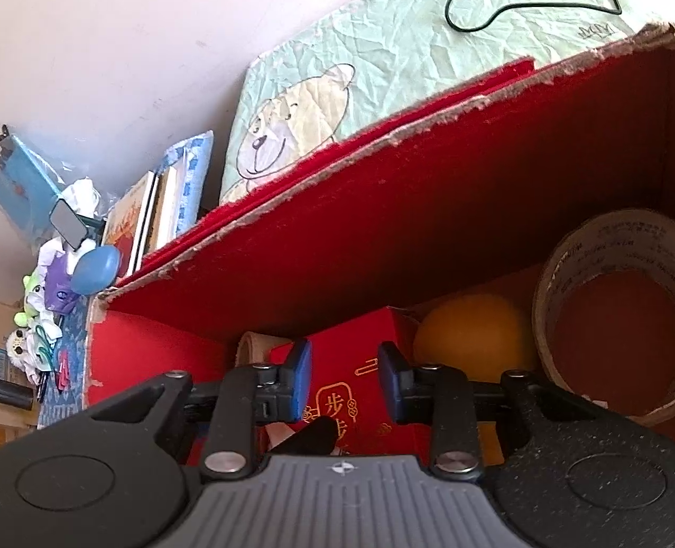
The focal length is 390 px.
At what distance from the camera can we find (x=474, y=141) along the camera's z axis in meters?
0.134

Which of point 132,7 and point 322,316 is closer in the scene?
point 322,316

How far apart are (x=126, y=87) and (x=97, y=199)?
24.3cm

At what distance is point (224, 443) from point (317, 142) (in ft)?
1.118

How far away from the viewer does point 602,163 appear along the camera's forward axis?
0.465ft

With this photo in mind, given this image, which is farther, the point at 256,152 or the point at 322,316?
the point at 256,152

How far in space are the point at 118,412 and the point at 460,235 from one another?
0.545 feet

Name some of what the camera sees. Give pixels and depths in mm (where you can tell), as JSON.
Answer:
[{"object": "orange ball", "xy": [471, 337], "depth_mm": 175}, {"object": "red packet", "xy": [349, 385], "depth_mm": 187}, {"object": "large clear tape roll", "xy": [629, 311]}]

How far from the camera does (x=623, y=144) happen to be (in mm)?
129

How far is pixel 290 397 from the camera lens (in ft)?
0.319

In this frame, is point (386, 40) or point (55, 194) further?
point (55, 194)

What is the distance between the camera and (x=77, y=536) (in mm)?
35

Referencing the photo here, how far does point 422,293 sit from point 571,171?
121mm

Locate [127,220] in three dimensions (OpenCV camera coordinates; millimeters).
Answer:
(-305, -74, 514)

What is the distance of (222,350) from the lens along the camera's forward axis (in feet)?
0.933

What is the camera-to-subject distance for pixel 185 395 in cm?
8.3

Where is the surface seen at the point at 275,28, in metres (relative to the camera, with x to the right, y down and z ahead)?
(-0.089, -0.340, 0.471)

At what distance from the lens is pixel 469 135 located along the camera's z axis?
0.430ft
